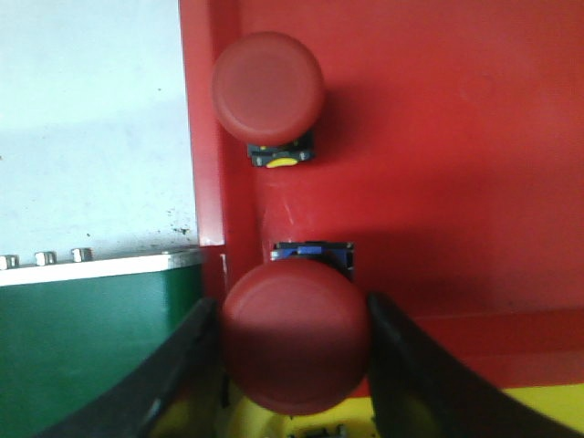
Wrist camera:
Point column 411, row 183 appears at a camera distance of 22.0 cm.
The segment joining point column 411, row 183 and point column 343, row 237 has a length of 4.2 cm.
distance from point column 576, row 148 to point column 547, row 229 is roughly 4.2 cm
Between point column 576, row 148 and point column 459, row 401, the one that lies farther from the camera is point column 576, row 148.
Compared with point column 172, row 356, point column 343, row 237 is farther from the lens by 13.4 cm.
